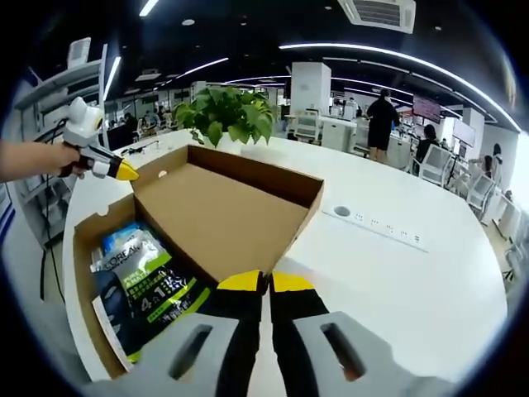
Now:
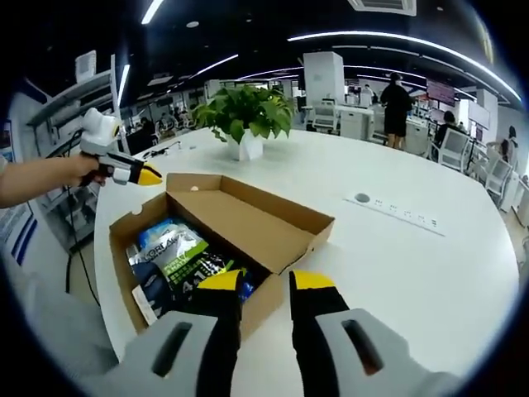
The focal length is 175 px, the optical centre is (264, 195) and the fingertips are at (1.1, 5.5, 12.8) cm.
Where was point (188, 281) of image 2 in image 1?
[147, 297]
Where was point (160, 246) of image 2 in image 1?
[122, 253]
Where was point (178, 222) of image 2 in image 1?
[144, 228]
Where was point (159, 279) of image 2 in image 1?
[118, 292]
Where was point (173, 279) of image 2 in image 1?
[133, 293]
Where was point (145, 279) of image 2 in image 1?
[105, 290]
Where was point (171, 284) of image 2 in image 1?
[130, 299]
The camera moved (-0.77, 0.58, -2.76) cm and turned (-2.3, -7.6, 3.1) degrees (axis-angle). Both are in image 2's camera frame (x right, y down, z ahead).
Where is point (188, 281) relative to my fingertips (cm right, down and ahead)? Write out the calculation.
In image 1: (147, 297)
Lens distortion: too large to triangulate
Estimated depth ≈ 17.3 cm
Right of the camera ≈ -8.9 cm
Down from the camera ≈ 10.0 cm
From the fingertips = (right, down, depth) - fingertips = (-8.9, 10.0, 17.3) - (1.1, 5.5, 12.8) = (-10.0, 4.5, 4.5) cm
Between the fingers? no
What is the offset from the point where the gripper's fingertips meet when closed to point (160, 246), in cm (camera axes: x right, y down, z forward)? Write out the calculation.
In image 1: (122, 253)
Lens distortion: too large to triangulate
Estimated depth ≈ 23.0 cm
Right of the camera ≈ -16.3 cm
Down from the camera ≈ 7.9 cm
From the fingertips = (right, down, depth) - fingertips = (-16.3, 7.9, 23.0) - (1.1, 5.5, 12.8) = (-17.4, 2.4, 10.2) cm
Between the fingers? no
